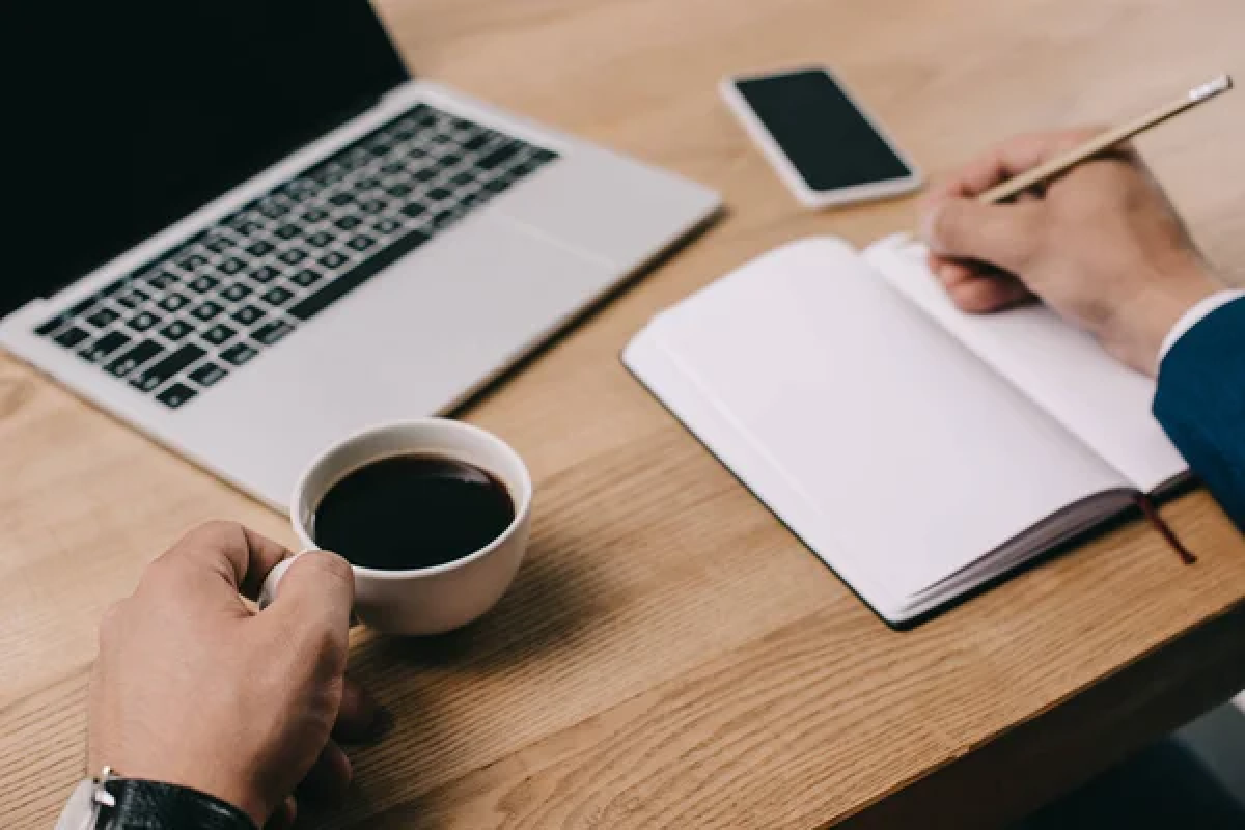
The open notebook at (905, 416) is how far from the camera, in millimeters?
789 mm
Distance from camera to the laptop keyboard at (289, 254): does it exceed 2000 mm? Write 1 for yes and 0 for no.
0
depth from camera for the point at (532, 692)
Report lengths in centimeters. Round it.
71 cm
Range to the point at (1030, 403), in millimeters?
796 mm
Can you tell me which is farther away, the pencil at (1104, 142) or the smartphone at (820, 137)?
the smartphone
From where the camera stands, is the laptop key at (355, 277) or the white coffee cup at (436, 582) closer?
the white coffee cup
